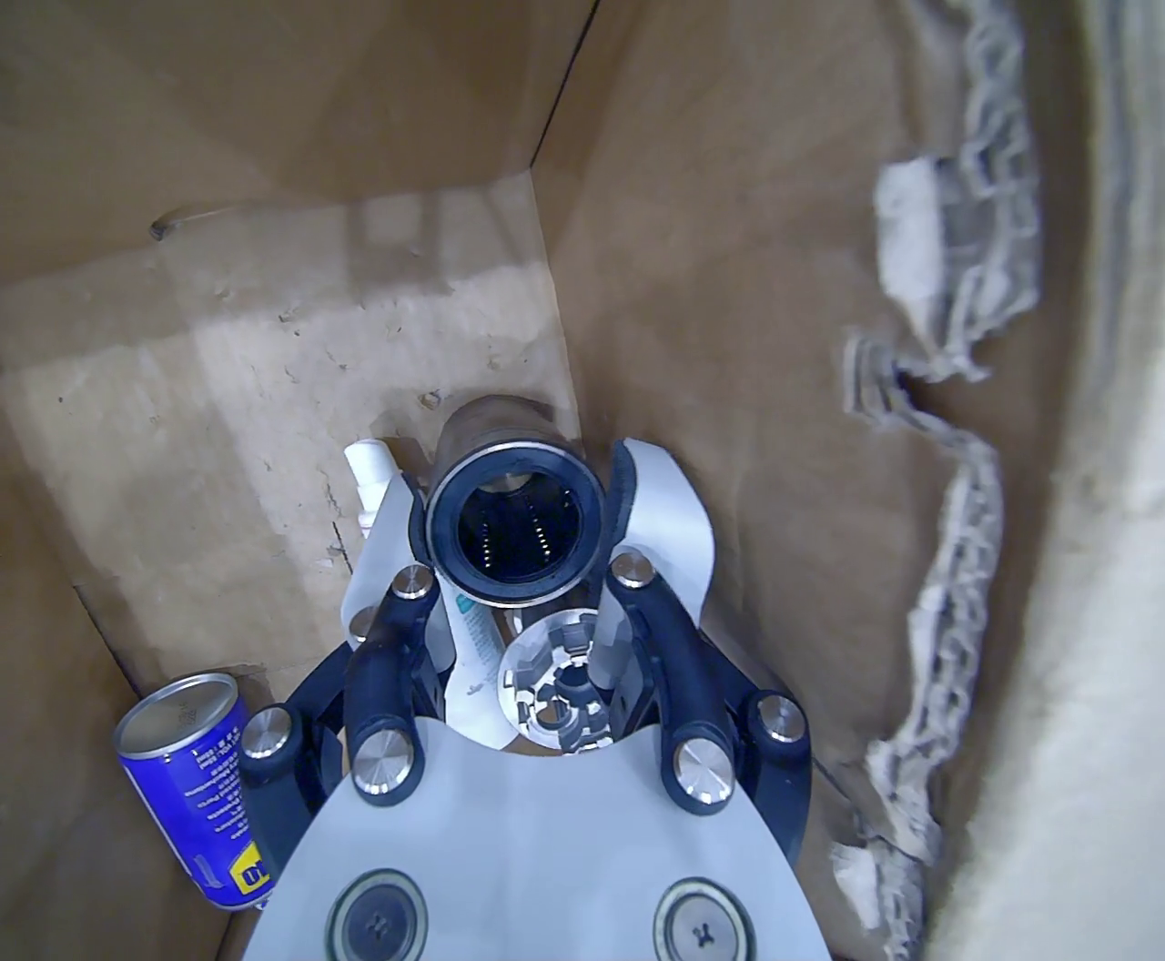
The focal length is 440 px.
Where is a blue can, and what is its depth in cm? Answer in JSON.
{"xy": [196, 782], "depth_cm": 15.8}
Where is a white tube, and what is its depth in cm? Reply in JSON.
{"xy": [372, 470], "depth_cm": 16.5}
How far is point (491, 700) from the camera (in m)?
0.170
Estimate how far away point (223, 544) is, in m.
0.177
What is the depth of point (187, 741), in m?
0.157
